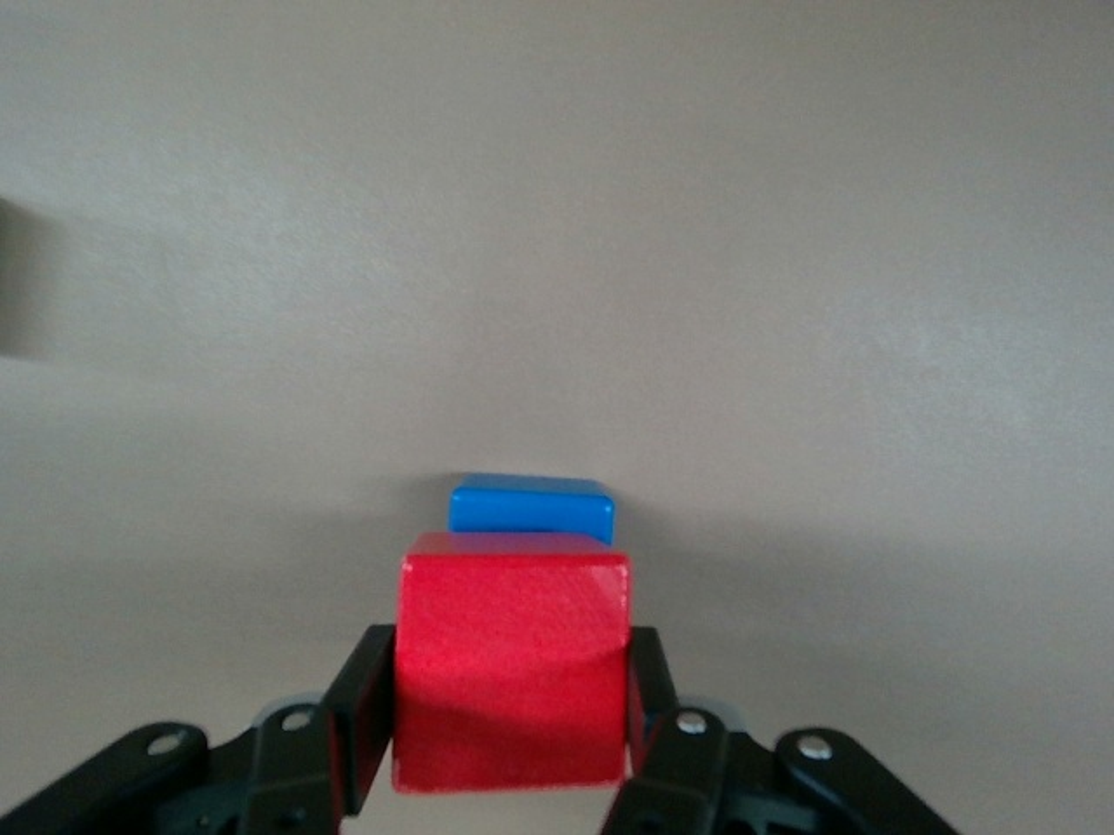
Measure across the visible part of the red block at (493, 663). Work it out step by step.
Real size ≈ 4.9 cm
Opposite edges: (393, 662), (628, 665)
Size in the image = sqrt((628 - 393)^2 + (665 - 662)^2) = 235 px
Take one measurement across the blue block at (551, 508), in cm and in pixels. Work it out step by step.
Real size ≈ 5.0 cm
Opposite edges: (450, 500), (615, 513)
Size in the image = sqrt((615 - 450)^2 + (513 - 500)^2) = 166 px
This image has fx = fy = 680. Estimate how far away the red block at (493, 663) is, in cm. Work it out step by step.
Distance = focal length * real size / size in the image = 680 * 4.9 / 235 = 14.2 cm
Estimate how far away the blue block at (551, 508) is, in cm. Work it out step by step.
Distance = focal length * real size / size in the image = 680 * 5.0 / 166 = 20.5 cm
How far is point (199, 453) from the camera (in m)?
0.244
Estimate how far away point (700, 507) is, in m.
0.252
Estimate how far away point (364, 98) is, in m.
0.241
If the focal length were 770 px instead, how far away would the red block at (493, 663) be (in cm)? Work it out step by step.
Distance = focal length * real size / size in the image = 770 * 4.9 / 235 = 16.1 cm
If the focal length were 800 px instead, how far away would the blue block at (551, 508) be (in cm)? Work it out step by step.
Distance = focal length * real size / size in the image = 800 * 5.0 / 166 = 24.1 cm
